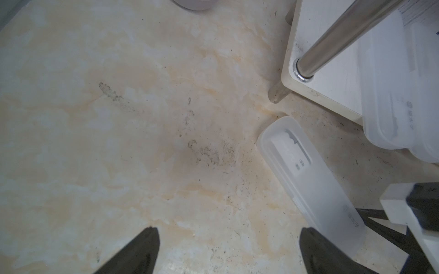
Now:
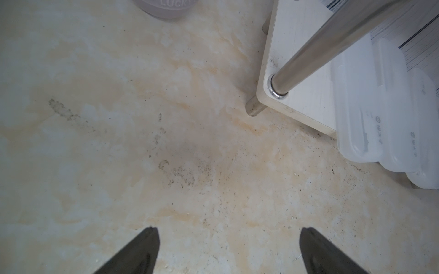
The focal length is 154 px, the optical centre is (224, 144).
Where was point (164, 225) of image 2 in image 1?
[192, 198]
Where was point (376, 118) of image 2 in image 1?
[407, 106]
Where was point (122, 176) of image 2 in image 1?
[156, 152]
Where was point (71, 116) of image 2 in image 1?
[116, 97]
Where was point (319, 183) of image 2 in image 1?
[342, 173]
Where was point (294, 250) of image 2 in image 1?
hidden
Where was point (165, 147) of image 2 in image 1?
[193, 128]
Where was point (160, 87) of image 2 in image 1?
[189, 73]
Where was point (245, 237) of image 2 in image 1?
[266, 217]
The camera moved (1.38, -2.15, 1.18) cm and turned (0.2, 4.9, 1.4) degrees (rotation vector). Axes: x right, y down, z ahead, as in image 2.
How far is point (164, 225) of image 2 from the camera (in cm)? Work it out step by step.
In image 1: (192, 198)
Lens distortion: small, but non-square pixels can throw off triangulation
Estimated depth ≈ 17.4 cm
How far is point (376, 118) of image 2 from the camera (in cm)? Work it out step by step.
In image 1: (407, 106)
Lens distortion: small
Without the rotation = (407, 106) rotated by (-0.2, -4.9, -1.4) degrees = (377, 106)
Disparity in y = 106 − 118 = -12 px
Pixels from centre = 106 − 144 = -38 px
Depth = (focal length × move down − pixels from centre × move ahead) / disparity = (154 × (-2.15) − (-38) × 1.18) / (-12) = (-331.1 − (-44.84)) / (-12) = -286.26 / (-12) = 23.9 cm
